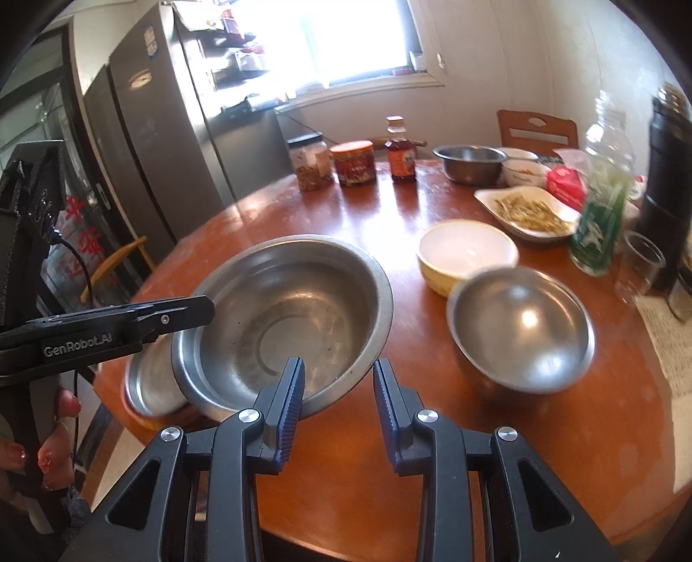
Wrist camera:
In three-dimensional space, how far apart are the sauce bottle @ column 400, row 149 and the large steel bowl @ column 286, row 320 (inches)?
18.8 in.

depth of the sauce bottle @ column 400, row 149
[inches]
19.7 in.

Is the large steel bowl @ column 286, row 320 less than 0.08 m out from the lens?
No.

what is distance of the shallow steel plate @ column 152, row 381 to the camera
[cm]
23.3 cm.

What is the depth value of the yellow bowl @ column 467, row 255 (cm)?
29.4 cm.

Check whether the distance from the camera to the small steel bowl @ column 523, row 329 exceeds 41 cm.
No.

